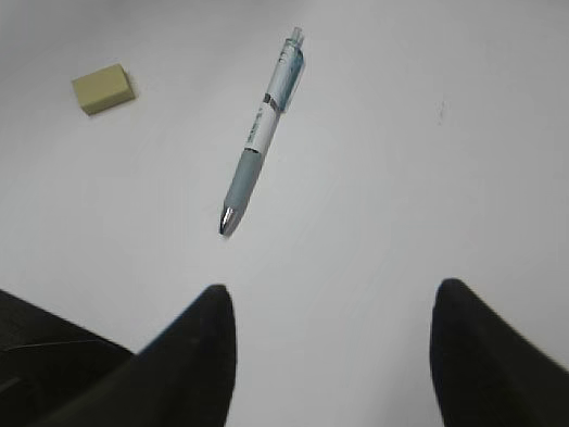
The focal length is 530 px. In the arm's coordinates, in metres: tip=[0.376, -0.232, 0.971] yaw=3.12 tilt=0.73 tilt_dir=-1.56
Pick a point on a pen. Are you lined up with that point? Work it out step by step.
Pen: at (291, 62)
Spot straight below the gripper: (339, 357)
Gap right in the picture ≈ -0.029 m
Gap up in the picture ≈ 0.184 m
Picture right, in the arm's axes = (cos(yaw), sin(yaw)) = (cos(3.12), sin(3.12)) = (-1.000, 0.022)
Picture up, in the arm's axes = (-sin(yaw), cos(yaw)) = (-0.022, -1.000)
Move = gap right · picture right + gap up · picture up = -0.029 · (-1.000, 0.022) + 0.184 · (-0.022, -1.000) = (0.025, -0.185) m
Goal = tip + move = (0.376, -0.232) + (0.025, -0.185) = (0.401, -0.417) m
Distance to move = √(0.025² + (-0.185)²) = 0.187 m
Lined up (within 0.02 m)? 0.187 ≥ 0.02, so no
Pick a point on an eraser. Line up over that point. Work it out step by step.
Eraser: at (103, 89)
Spot straight below the gripper: (339, 357)
Gap right in the picture ≈ -0.144 m
Gap up in the picture ≈ 0.162 m
Picture right, in the arm's axes = (cos(yaw), sin(yaw)) = (cos(3.12), sin(3.12)) = (-1.000, 0.022)
Picture up, in the arm's axes = (-sin(yaw), cos(yaw)) = (-0.022, -1.000)
Move = gap right · picture right + gap up · picture up = -0.144 · (-1.000, 0.022) + 0.162 · (-0.022, -1.000) = (0.140, -0.165) m
Goal = tip + move = (0.376, -0.232) + (0.140, -0.165) = (0.516, -0.397) m
Distance to move = √(0.140² + (-0.165)²) = 0.216 m
Lined up already (within 0.02 m)? 0.216 ≥ 0.02, so no
